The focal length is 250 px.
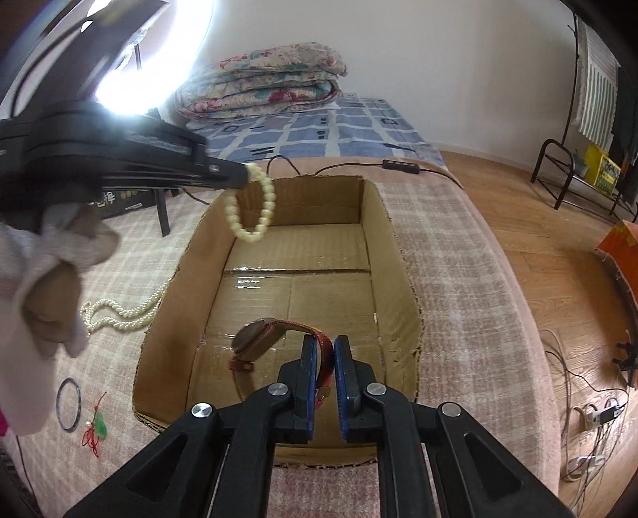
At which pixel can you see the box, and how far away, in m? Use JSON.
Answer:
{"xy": [396, 256], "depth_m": 0.178}

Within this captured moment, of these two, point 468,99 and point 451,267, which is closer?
point 451,267

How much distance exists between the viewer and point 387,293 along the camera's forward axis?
0.618 ft

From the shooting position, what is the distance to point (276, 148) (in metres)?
0.540

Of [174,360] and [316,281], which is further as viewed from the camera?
[316,281]

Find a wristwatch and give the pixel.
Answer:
[259,339]

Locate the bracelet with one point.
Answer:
(250,209)

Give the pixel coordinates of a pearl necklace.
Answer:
(120, 315)

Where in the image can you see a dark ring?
(69, 403)

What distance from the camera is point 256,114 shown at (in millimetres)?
852

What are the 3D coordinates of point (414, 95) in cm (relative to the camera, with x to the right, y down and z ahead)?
(55.5, -108.2, 108.3)

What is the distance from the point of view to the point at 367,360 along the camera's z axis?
0.179 metres

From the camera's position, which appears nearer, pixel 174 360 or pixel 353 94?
pixel 174 360

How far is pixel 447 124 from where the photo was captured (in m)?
1.188

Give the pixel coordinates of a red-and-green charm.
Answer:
[96, 428]

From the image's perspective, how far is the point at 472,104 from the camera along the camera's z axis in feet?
3.385

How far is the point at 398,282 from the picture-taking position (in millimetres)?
168

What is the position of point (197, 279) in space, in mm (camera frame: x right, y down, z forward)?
(-111, 2, 202)

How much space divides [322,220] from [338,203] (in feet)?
0.095

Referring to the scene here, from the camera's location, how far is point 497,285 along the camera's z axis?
0.681 feet

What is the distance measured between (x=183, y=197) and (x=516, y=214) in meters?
1.289

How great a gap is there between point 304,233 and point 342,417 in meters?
0.236
